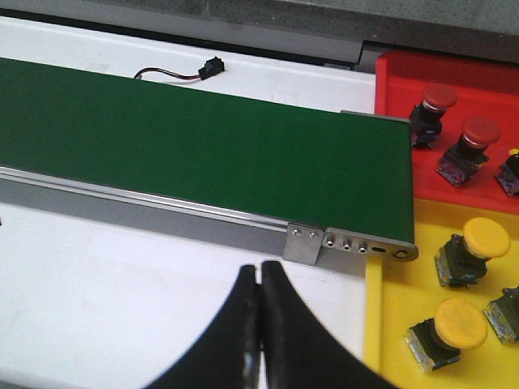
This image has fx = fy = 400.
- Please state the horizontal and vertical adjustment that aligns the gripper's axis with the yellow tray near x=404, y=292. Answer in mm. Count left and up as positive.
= [-138, -164]
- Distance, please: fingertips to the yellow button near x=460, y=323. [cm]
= 24.3
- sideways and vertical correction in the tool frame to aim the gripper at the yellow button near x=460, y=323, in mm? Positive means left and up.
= [-146, -129]
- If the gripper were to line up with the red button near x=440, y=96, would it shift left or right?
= right
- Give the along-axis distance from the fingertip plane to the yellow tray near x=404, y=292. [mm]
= 233
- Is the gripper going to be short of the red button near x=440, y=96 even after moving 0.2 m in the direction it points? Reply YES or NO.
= YES
